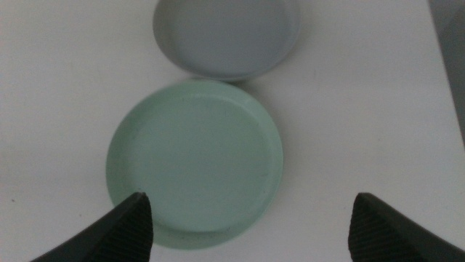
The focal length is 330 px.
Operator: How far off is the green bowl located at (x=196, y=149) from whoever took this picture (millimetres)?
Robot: About 369 millimetres.
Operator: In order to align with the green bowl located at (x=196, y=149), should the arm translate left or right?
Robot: Left.
